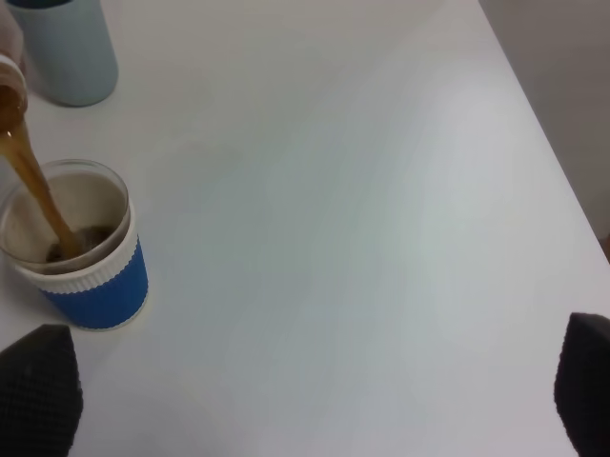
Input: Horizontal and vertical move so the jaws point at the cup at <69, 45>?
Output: 0.174 m left and 0.031 m up
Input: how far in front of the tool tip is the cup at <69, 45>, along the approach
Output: Roughly 0.377 m
